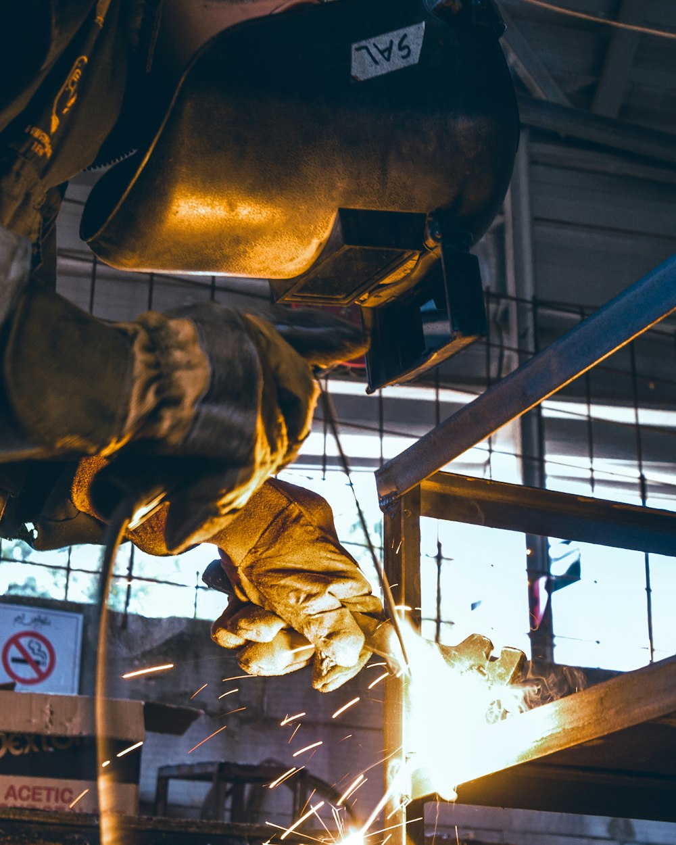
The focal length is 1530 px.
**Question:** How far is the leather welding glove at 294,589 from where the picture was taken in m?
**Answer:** ~1.49 m

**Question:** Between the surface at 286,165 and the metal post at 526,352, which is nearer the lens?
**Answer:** the surface at 286,165

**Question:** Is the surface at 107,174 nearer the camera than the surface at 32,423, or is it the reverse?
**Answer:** the surface at 32,423

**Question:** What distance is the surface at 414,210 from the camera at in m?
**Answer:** ~1.32 m

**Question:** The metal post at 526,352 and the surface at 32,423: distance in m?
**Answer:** ~3.77 m

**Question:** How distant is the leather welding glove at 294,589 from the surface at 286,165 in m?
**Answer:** ~0.43 m

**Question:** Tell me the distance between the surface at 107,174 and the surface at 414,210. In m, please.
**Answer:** ~0.28 m

